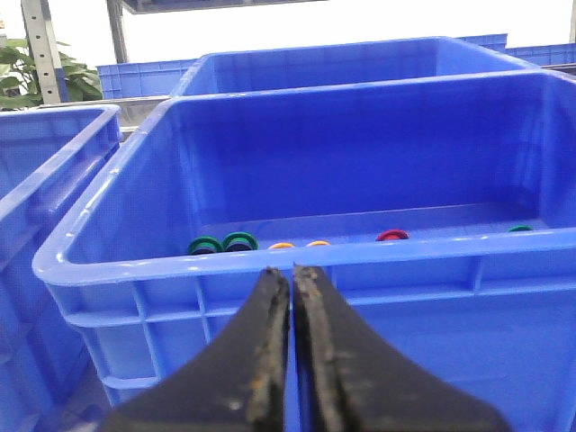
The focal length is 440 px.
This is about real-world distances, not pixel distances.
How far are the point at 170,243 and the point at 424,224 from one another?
0.289 metres

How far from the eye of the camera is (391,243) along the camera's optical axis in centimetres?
21.2

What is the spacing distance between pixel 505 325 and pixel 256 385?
213 mm

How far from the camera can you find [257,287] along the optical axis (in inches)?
3.92

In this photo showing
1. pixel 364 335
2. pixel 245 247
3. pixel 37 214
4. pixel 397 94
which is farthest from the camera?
pixel 397 94

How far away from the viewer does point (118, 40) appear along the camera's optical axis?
163.4 centimetres

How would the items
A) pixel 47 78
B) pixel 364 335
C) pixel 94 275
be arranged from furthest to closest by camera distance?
pixel 47 78 > pixel 94 275 > pixel 364 335

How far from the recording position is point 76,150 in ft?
1.177

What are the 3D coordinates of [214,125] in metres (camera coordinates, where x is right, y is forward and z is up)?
(-0.081, 0.486, 0.079)

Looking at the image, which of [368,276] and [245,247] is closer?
[368,276]

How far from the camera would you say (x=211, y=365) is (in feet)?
0.225

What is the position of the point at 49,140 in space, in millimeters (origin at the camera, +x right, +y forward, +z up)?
(-262, 489, 62)

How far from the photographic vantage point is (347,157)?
1.679 ft

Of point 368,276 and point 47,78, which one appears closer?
point 368,276

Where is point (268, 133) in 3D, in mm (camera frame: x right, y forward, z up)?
(-22, 494, 71)

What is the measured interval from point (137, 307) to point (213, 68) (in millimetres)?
609

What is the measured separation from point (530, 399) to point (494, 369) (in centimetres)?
3.8

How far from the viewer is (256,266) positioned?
20.3 cm

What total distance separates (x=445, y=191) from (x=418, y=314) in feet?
1.126

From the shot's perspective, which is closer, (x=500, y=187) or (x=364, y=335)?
(x=364, y=335)

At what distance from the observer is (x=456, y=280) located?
0.217 m

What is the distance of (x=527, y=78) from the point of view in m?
0.482

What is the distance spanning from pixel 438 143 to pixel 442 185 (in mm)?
55
